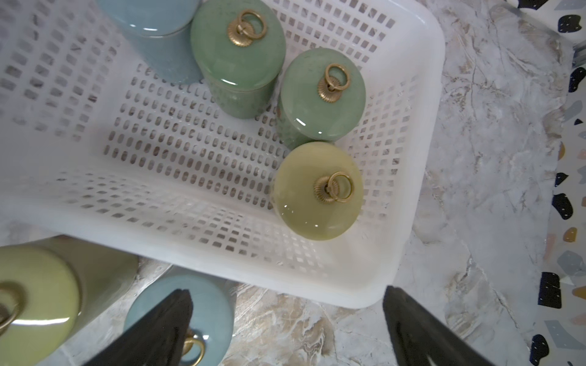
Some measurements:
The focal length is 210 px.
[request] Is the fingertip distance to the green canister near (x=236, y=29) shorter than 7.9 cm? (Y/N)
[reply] N.
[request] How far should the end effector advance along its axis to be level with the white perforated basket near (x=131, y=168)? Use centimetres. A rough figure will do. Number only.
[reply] 15
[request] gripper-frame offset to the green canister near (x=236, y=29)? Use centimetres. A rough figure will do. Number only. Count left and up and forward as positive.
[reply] [+4, +12, +13]
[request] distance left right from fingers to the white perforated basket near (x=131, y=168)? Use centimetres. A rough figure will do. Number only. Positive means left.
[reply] +18
